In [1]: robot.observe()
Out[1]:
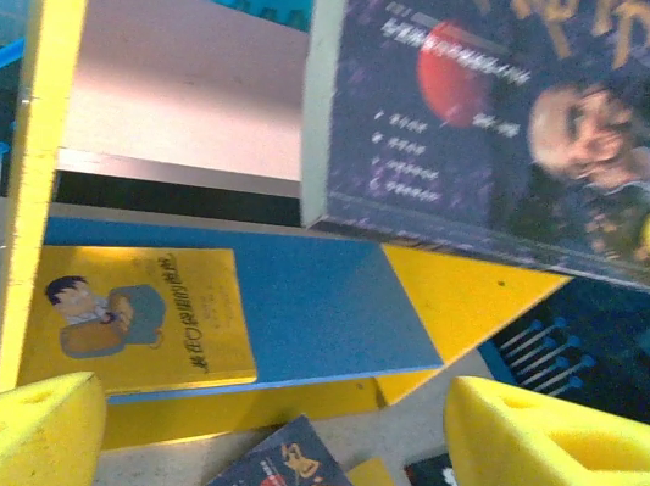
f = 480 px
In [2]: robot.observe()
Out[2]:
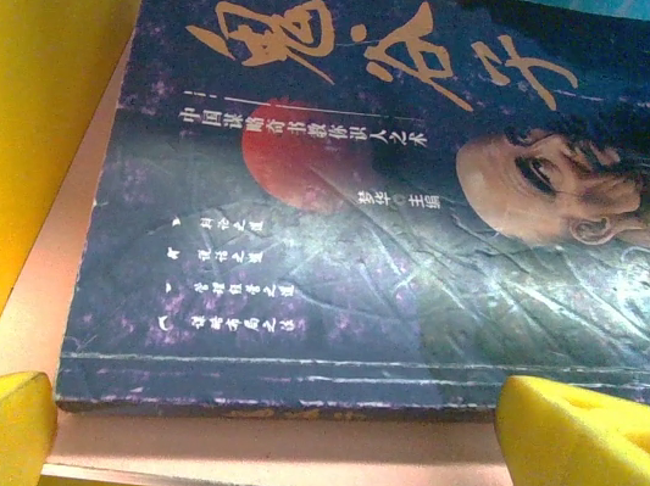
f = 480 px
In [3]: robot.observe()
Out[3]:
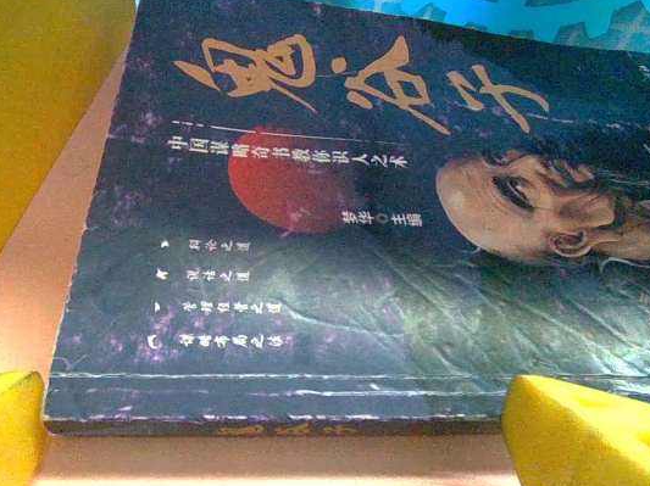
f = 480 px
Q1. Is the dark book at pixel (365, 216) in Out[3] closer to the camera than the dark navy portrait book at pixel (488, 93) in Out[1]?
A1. yes

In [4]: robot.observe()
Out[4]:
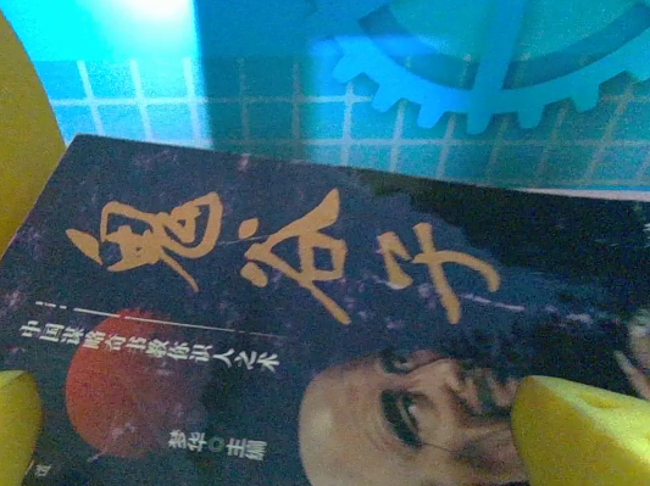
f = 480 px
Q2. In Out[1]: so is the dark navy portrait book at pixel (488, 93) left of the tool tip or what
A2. no

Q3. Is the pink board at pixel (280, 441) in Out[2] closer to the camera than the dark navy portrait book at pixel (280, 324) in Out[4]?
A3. yes

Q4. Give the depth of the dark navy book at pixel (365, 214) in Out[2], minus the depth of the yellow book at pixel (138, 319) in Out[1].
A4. -32 centimeters

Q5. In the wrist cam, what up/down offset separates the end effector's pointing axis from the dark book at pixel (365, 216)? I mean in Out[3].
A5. up by 2 centimeters

